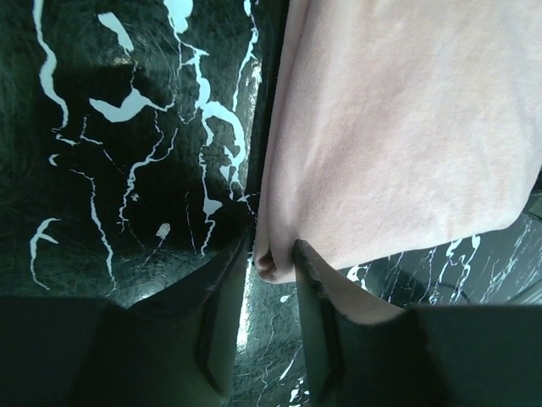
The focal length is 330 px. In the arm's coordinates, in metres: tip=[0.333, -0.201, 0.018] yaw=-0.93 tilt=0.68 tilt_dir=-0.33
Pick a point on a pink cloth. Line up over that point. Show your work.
Pink cloth: pixel (405, 146)
Where the gripper would land: (268, 249)
Error right in the picture ≈ 0.068 m
Error up in the picture ≈ 0.040 m
Picture right, in the arm's axes = (cos(yaw), sin(yaw)) = (cos(-0.93), sin(-0.93)) = (0.598, -0.802)
Picture up, in the arm's axes = (-sin(yaw), cos(yaw)) = (0.802, 0.598)
Move = error right × picture right + error up × picture up = 0.068 × (0.598, -0.802) + 0.040 × (0.802, 0.598) = (0.073, -0.031) m
Goal = tip + move = (0.333, -0.201) + (0.073, -0.031) = (0.406, -0.232) m
Distance to move = √(0.073² + (-0.031)²) = 0.079 m
Lined up before the move (within 0.02 m)? 0.079 ≥ 0.02, so no
